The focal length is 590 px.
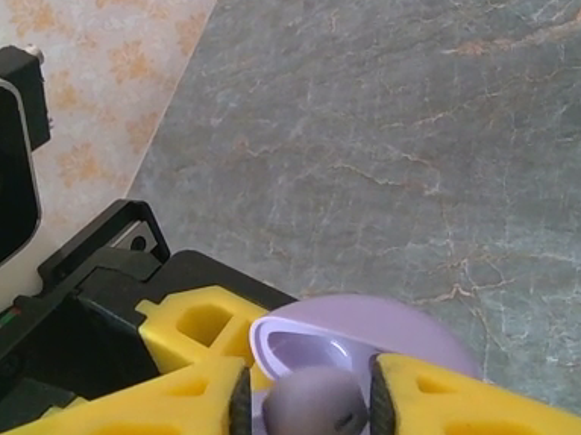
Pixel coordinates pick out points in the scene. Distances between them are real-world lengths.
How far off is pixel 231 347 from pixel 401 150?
30.3cm

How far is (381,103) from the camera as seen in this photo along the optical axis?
436 mm

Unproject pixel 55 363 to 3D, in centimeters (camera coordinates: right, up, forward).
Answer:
(-5.3, -3.3, 13.9)

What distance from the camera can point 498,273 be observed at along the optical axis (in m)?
0.333

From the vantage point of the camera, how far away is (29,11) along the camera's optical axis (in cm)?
64.2

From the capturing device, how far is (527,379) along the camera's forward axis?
30.7 cm

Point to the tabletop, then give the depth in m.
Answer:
(546, 29), 0.351 m

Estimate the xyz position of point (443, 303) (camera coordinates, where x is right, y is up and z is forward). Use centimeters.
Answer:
(9.1, -5.1, 35.4)

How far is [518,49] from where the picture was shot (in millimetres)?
361

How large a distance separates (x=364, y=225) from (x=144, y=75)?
1.450 feet

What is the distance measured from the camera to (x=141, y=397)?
78 mm

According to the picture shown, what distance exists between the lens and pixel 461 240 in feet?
1.166

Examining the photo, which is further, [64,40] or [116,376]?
[64,40]

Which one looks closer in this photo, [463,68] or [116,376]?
[116,376]

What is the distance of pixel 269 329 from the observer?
4.69 inches

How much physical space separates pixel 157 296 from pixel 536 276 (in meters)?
0.241

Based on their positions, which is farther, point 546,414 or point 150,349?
point 150,349
